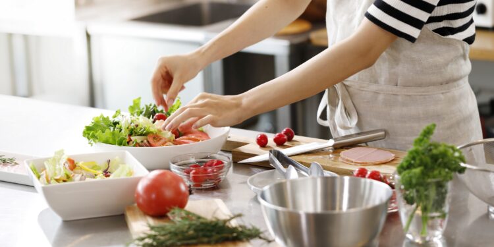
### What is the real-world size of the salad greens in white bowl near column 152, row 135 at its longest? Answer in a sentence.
In the real world, the longest dimension of the salad greens in white bowl near column 152, row 135 is about 0.25 m.

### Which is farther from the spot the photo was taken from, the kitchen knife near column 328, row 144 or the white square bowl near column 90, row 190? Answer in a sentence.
As for the kitchen knife near column 328, row 144 and the white square bowl near column 90, row 190, the farther away is the kitchen knife.

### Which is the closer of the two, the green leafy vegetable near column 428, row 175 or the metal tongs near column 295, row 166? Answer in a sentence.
Comparing the green leafy vegetable near column 428, row 175 with the metal tongs near column 295, row 166, the nearer to the camera is the green leafy vegetable.

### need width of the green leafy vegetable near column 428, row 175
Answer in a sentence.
To grasp the green leafy vegetable near column 428, row 175, the gripper must open about 0.09 m.

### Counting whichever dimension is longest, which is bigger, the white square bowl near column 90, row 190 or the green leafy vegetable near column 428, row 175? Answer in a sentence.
Going by longest dimension, the larger of the white square bowl near column 90, row 190 and the green leafy vegetable near column 428, row 175 is the white square bowl.

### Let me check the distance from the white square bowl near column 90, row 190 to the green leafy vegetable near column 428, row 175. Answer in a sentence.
The white square bowl near column 90, row 190 and the green leafy vegetable near column 428, row 175 sit about 0.53 m from each other.

